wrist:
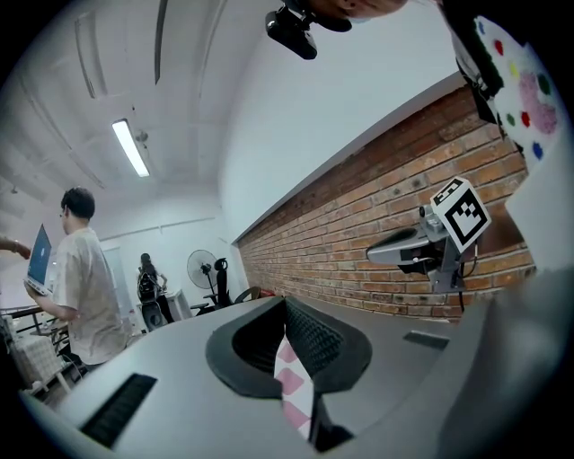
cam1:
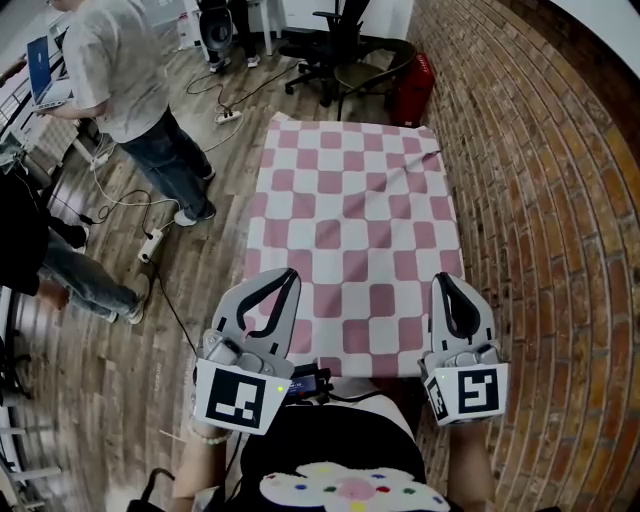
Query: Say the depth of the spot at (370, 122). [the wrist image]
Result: Approx. 0.35 metres
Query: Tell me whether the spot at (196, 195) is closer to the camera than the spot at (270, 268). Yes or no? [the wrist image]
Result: No
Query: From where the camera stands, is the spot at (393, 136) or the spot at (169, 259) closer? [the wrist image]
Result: The spot at (393, 136)
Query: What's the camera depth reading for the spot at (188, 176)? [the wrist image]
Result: Approx. 2.57 metres
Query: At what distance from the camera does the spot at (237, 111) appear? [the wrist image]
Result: Approx. 1.27 metres
